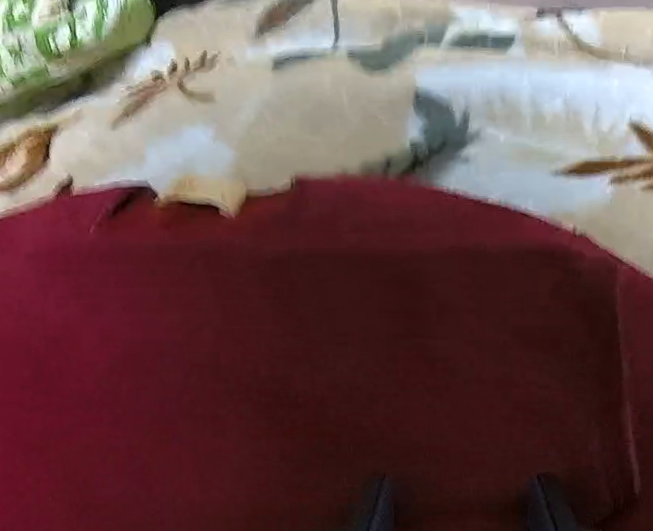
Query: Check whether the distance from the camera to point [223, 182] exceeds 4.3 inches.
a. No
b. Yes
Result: b
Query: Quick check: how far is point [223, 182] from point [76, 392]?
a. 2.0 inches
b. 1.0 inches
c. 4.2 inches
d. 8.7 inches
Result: c
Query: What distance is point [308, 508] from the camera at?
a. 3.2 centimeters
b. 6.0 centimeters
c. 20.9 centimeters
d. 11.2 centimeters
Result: d
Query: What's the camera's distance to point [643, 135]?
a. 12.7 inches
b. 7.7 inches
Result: b
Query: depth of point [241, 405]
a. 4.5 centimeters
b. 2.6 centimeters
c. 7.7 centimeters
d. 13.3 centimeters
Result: d
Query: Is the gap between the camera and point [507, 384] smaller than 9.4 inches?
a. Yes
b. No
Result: a
